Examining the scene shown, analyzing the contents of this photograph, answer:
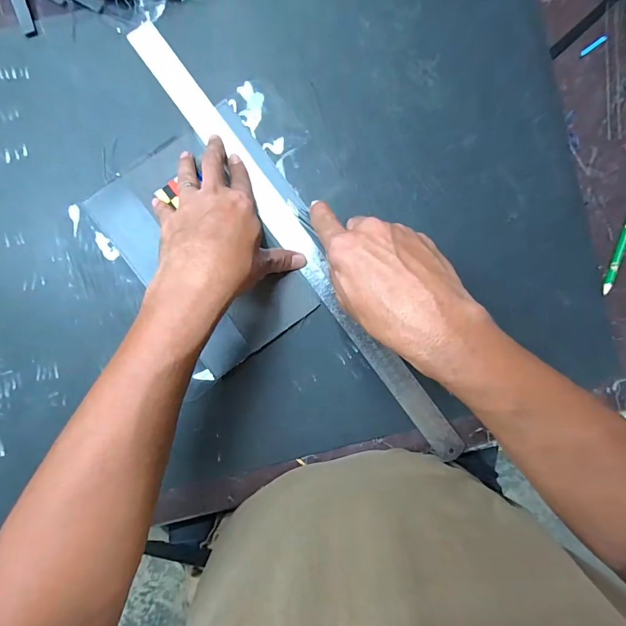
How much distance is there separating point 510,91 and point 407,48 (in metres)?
0.113

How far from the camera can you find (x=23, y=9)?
36.6cm

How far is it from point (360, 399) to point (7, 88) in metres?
0.461

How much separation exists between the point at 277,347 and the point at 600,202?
1.210ft

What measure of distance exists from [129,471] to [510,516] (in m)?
0.280

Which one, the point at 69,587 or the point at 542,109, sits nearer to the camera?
the point at 69,587

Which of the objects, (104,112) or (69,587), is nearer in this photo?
(69,587)

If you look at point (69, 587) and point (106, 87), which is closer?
point (69, 587)

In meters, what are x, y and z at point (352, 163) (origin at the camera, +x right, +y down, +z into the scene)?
(0.040, -0.150, 0.380)

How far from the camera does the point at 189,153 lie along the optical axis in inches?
14.59

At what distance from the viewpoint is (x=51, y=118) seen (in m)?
0.369

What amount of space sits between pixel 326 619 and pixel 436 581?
0.072m

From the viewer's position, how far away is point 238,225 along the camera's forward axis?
0.291 meters

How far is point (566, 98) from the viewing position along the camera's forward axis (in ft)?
1.290

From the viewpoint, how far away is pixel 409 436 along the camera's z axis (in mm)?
388

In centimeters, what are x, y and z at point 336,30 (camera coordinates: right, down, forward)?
(2.3, -28.6, 38.2)

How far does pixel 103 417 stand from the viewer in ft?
0.778

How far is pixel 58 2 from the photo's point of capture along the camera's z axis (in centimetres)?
37.0

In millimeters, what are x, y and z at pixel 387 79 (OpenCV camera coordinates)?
(74, -235, 380)

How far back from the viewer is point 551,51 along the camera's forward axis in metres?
0.394

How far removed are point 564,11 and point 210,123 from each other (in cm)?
38.7
